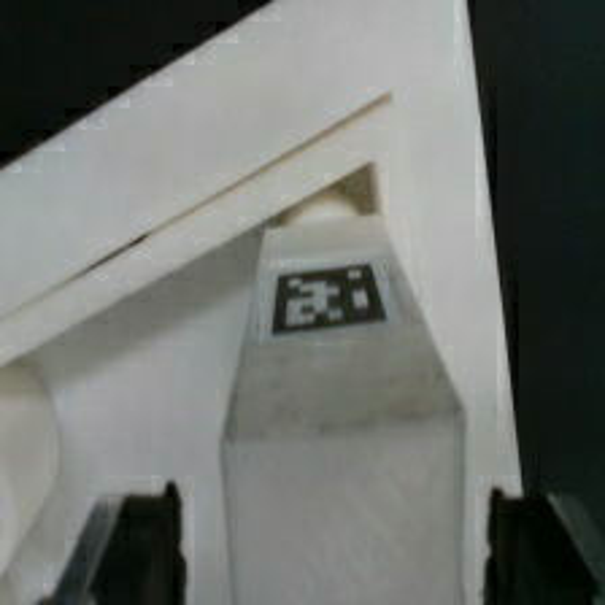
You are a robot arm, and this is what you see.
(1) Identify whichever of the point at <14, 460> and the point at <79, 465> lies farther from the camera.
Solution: The farther one is the point at <79, 465>.
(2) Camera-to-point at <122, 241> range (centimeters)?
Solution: The point at <122, 241> sits about 10.9 cm away.
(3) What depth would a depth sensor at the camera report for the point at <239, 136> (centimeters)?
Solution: Close to 10.4 cm.
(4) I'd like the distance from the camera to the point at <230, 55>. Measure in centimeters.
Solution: About 10.1 cm.
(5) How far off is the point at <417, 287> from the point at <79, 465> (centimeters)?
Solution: Roughly 12.1 cm in a straight line.
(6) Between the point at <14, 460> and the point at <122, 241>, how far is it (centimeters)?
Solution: My estimate is 5.8 cm.
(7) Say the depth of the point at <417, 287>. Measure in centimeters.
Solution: The camera is 11.1 cm from the point at <417, 287>.
